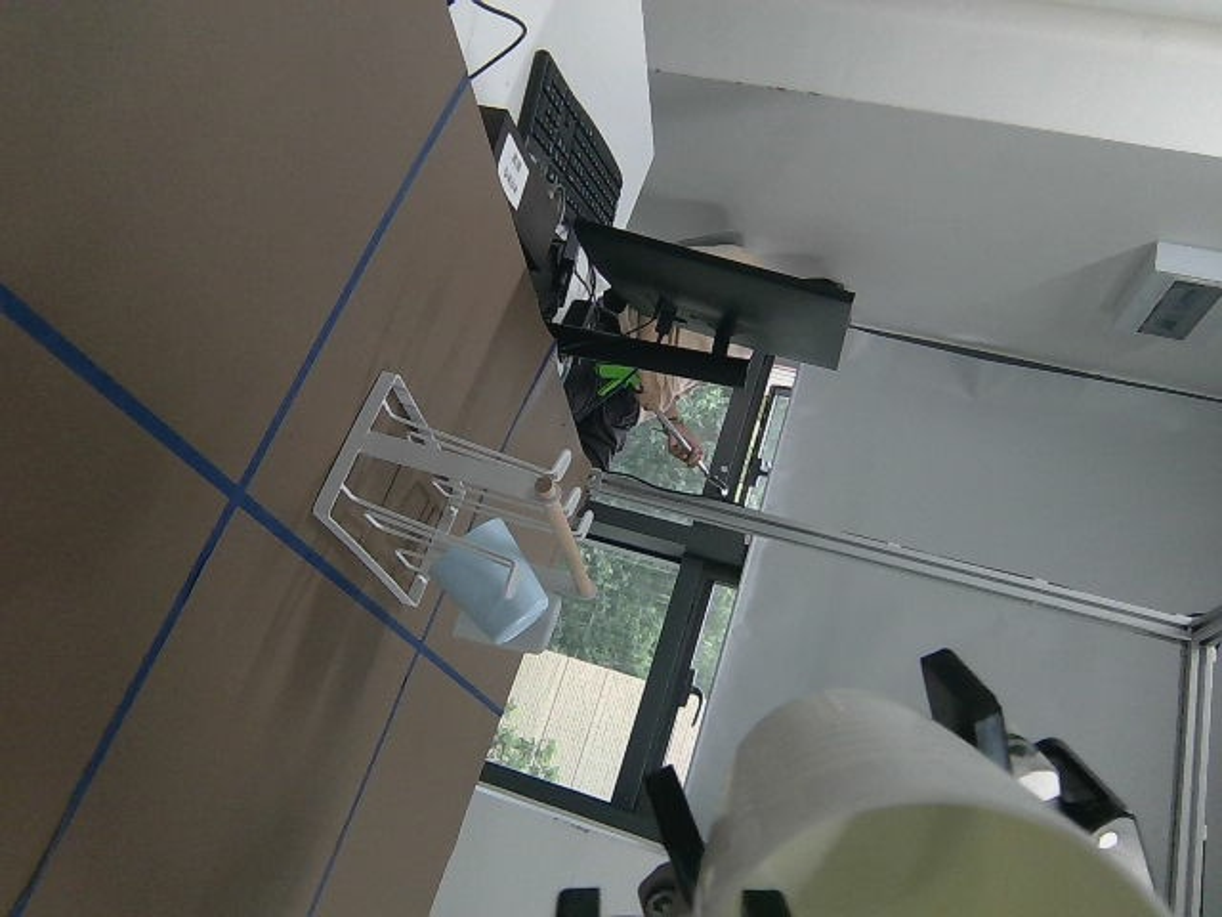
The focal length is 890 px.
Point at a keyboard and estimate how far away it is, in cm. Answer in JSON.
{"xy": [558, 128], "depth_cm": 118.3}
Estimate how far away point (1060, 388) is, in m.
2.806
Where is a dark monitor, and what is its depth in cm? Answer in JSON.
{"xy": [774, 314], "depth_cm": 104.9}
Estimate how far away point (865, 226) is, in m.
2.529
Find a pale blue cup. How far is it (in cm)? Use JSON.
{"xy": [468, 574], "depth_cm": 70.2}
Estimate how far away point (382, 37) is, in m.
0.611
